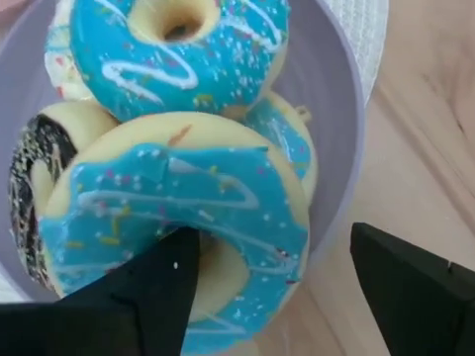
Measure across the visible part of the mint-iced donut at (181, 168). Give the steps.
Physical size ~ 7.6 cm
Edge pixels: (66, 169), (299, 279)
Size in the image = sqrt((299 - 66)**2 + (279 - 169)**2) = 258 px
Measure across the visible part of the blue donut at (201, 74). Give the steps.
Physical size ~ 7.4 cm
Edge pixels: (75, 60), (282, 60)
Size in the image = 282 - 75 = 207 px
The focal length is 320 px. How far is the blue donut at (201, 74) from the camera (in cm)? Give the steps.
Distance from the camera = focal length * physical size / size in the image = 320 * 7.4 / 207 = 11.4 cm
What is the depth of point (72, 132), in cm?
11.6
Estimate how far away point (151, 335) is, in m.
0.067
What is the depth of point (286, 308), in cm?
15.0
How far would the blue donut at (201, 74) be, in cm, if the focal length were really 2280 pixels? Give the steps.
Distance from the camera = focal length * physical size / size in the image = 2280 * 7.4 / 207 = 81.5 cm
